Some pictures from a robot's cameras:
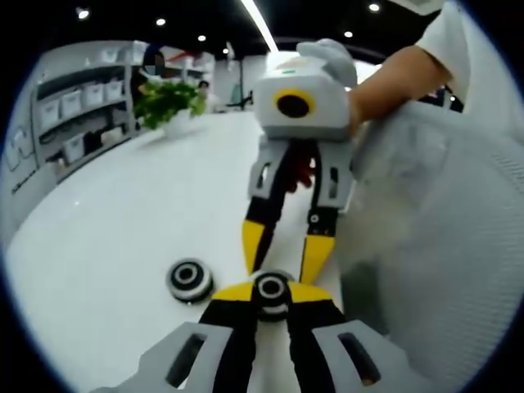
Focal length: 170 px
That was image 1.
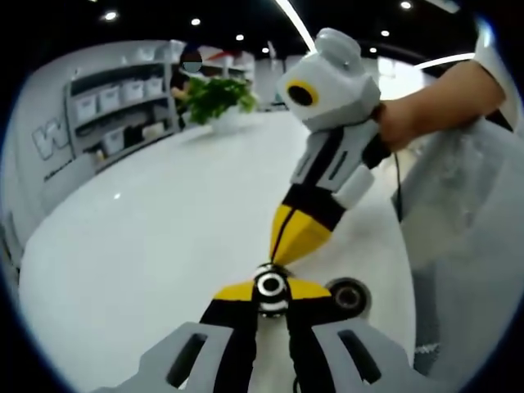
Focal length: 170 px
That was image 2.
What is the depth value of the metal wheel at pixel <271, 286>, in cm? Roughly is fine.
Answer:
12 cm
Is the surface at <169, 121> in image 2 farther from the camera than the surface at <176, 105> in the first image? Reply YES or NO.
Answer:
YES
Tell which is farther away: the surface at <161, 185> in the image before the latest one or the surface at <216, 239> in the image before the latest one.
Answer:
The surface at <161, 185> in the image before the latest one
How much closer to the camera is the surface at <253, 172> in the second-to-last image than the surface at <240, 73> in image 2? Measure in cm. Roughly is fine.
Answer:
311 cm
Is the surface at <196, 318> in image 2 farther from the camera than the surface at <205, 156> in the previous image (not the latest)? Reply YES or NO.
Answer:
NO
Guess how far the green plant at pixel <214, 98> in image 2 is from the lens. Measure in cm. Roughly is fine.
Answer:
62 cm
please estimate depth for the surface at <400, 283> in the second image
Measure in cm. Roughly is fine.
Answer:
12 cm
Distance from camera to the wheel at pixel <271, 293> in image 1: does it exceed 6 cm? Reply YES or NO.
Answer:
YES
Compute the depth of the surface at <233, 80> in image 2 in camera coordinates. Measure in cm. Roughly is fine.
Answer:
63 cm
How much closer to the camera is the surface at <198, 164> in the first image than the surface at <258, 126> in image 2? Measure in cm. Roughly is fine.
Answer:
46 cm
